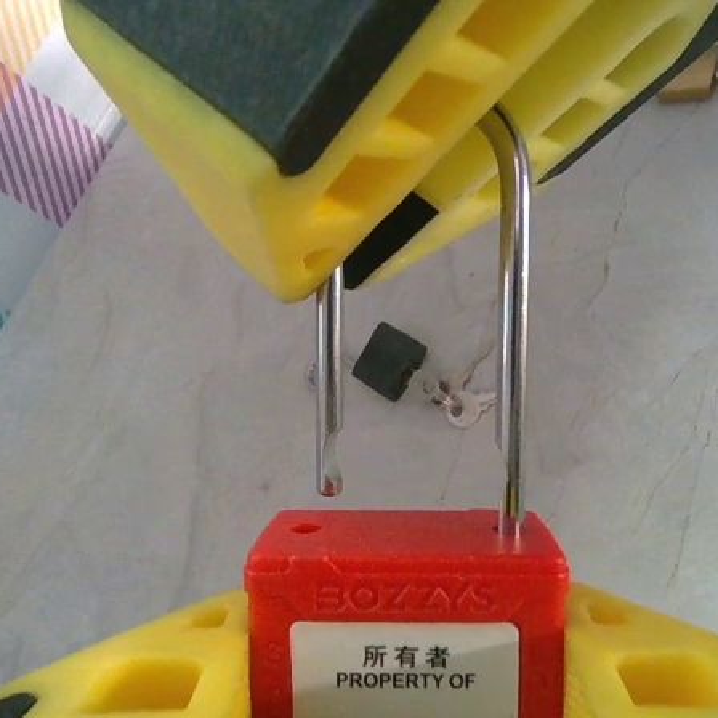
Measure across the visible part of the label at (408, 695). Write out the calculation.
Actual span ≈ 2.6 cm
Edges: (294, 695), (516, 695)
Span in pixels = 516 - 294 = 222 px
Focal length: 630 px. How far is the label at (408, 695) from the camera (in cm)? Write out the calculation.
Distance from the camera = focal length × actual span / span in pixels = 630 × 2.6 / 222 = 7.4 cm
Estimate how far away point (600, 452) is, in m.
0.26
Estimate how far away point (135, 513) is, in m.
0.38
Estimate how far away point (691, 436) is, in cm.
24.1
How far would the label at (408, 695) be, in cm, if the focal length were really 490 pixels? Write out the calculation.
Distance from the camera = focal length × actual span / span in pixels = 490 × 2.6 / 222 = 5.7 cm
